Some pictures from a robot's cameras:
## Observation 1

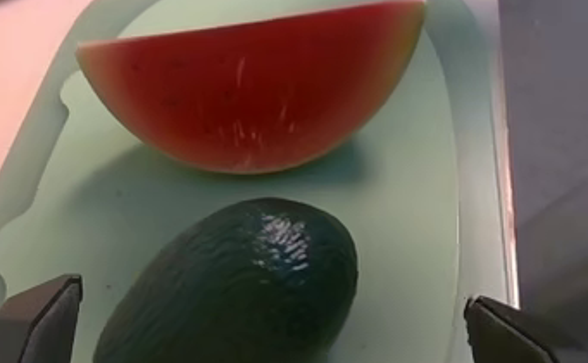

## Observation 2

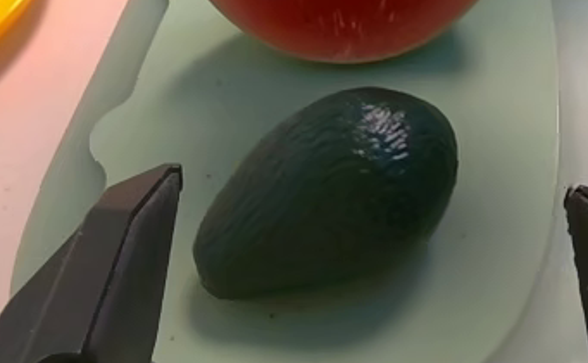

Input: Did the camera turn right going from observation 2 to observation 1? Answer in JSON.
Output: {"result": "yes"}
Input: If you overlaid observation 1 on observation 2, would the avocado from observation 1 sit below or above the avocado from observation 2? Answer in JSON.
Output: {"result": "below"}
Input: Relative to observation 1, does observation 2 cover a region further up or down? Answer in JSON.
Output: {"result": "down"}
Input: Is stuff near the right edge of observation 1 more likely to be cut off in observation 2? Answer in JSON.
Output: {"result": "yes"}
